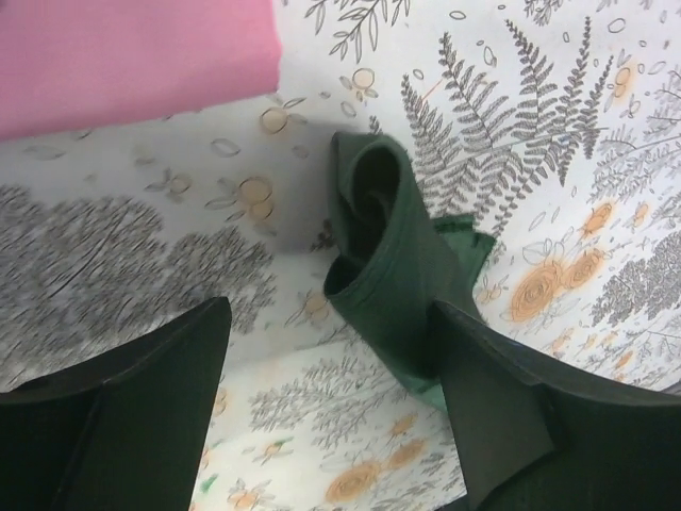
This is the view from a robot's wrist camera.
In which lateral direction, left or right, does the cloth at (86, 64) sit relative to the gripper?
Left
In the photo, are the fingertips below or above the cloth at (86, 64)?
Below
